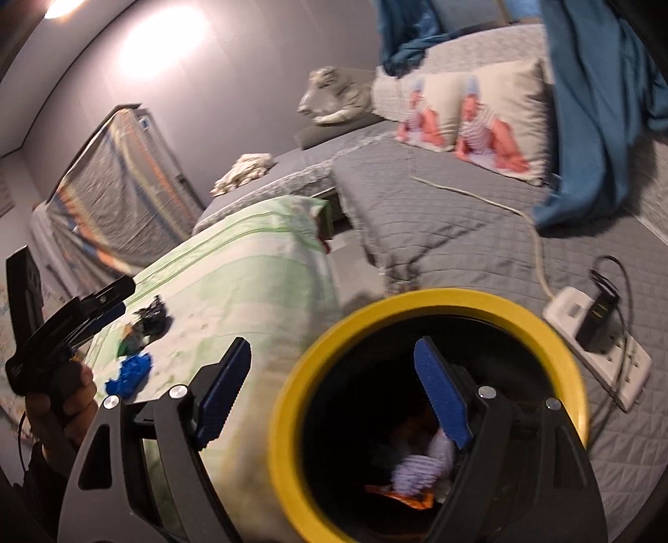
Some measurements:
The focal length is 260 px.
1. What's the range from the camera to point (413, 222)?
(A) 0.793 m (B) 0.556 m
(B)
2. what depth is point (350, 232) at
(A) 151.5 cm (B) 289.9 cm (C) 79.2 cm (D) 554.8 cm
(A)
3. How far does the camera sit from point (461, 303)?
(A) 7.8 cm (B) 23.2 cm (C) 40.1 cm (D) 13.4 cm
(B)
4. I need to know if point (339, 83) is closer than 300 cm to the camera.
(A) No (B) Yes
(B)
